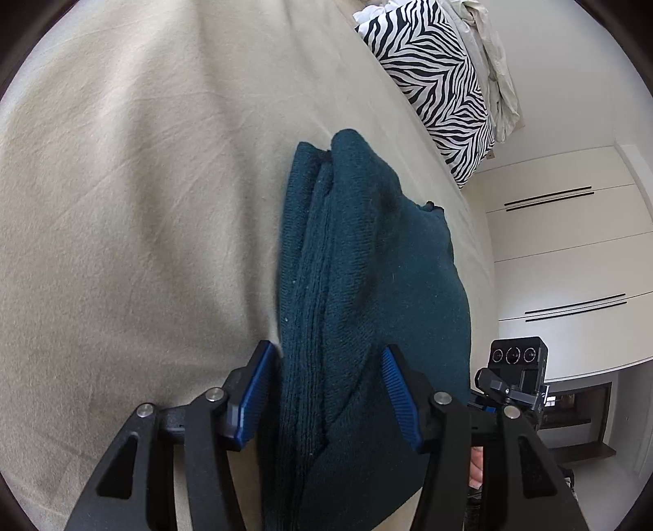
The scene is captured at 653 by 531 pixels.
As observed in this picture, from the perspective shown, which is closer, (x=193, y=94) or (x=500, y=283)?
(x=193, y=94)

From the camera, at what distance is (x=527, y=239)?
5.357ft

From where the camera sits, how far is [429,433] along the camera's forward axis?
0.061m

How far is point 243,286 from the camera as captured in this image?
9.4cm

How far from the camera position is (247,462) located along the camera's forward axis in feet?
0.265

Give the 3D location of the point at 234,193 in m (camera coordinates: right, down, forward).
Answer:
(-0.038, -0.037, 0.095)

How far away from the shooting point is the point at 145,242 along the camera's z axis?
65 mm

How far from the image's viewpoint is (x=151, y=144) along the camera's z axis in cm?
6.5

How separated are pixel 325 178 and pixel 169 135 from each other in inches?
3.21

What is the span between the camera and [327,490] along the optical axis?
89 millimetres

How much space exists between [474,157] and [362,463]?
0.844m

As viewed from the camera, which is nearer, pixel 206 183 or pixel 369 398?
pixel 206 183

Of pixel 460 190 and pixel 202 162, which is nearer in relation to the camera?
pixel 202 162

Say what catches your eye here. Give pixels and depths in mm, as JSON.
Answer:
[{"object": "zebra-print pillow", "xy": [436, 86], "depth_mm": 433}, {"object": "dark teal knit sweater", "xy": [367, 266], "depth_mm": 119}, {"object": "beige bed sheet", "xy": [142, 204], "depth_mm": 64}]

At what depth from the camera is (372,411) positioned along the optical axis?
11.2 cm

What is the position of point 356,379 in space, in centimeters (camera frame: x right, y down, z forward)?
(1.3, 4.3, 10.7)

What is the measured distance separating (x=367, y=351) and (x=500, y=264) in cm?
223.7

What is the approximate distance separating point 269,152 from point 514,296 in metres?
2.208
